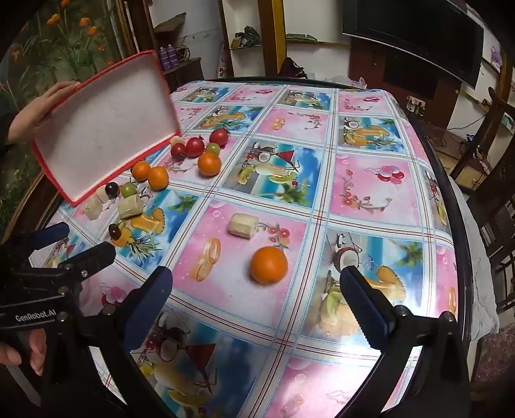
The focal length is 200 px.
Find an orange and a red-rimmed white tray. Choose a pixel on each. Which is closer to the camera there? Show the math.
Orange: at (269, 264), depth ≈ 17.2 cm
Red-rimmed white tray: at (118, 116), depth ≈ 26.1 cm
Depths: 17.2 < 26.1
Answer: orange
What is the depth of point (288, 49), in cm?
107.9
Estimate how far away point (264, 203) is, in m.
0.240
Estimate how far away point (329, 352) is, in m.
0.134
